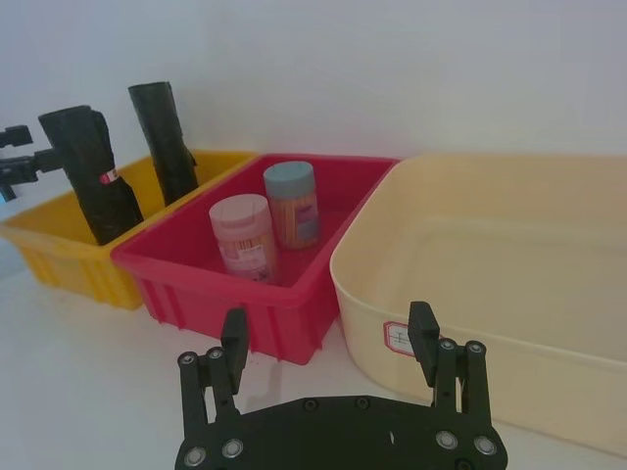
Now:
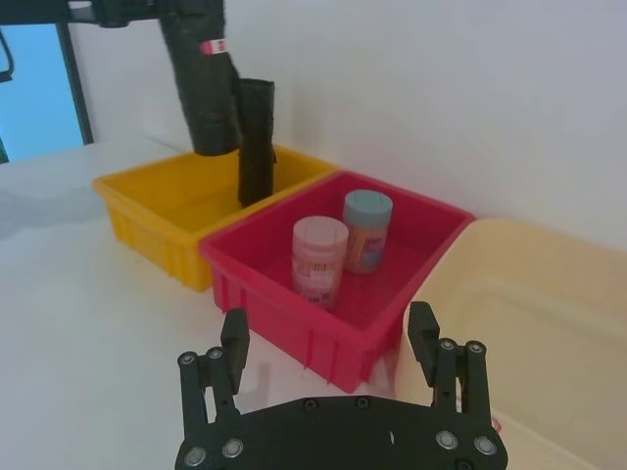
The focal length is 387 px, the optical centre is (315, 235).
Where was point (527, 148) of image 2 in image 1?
[428, 77]
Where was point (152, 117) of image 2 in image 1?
hidden
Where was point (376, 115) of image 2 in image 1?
[279, 88]
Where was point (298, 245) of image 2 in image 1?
[217, 227]
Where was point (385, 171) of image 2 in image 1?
[304, 143]
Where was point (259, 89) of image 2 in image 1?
[151, 90]
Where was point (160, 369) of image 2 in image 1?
[96, 396]
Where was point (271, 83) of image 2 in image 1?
[166, 83]
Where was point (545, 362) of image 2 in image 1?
[500, 280]
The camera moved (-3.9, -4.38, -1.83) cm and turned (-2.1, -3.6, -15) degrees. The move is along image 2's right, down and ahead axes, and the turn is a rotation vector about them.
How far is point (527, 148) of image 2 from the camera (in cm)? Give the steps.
In image 1: (428, 77)
Lens distortion: small
Without the rotation = (428, 77) rotated by (2.1, 3.6, 15) degrees = (497, 96)
Parallax in y = 96 - 148 = -52 px
Pixels from centre = 96 - 235 = -139 px
Depth = (focal length × move down - pixels from centre × move ahead) / parallax = (387 × (-4.38) - (-139) × (-1.83)) / (-52) = (-1695.06 - 254.37) / (-52) = -1949.43 / (-52) = 37.5 cm
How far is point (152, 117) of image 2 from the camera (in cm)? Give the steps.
In image 1: hidden, so can't triangulate
Estimated depth ≈ 70.9 cm
